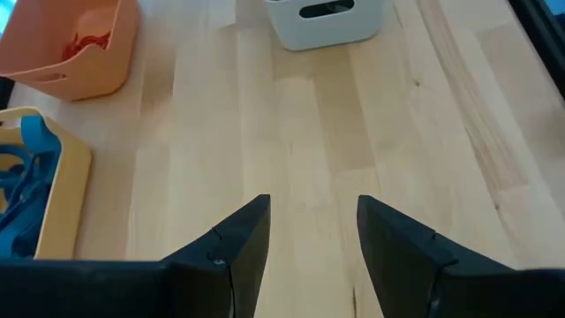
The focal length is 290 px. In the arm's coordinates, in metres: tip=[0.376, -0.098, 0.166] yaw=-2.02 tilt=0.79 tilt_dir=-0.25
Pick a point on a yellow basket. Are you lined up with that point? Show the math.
Yellow basket: at (62, 219)
Where the gripper would land if it went straight down: (334, 257)
Error right in the image ≈ -0.289 m
Error up in the image ≈ 0.042 m
Image right, in the arm's axes = (cos(yaw), sin(yaw)) = (cos(-2.02), sin(-2.02)) = (-0.434, -0.901)
Image up, in the arm's axes = (-sin(yaw), cos(yaw)) = (0.901, -0.434)
Move = error right × image right + error up × image up = -0.289 × (-0.434, -0.901) + 0.042 × (0.901, -0.434) = (0.163, 0.242) m
Target = tip + move = (0.376, -0.098) + (0.163, 0.242) = (0.539, 0.144) m
Length of the move = √(0.163² + 0.242²) = 0.292 m
Lined up (within 0.02 m)? 0.292 ≥ 0.02, so no
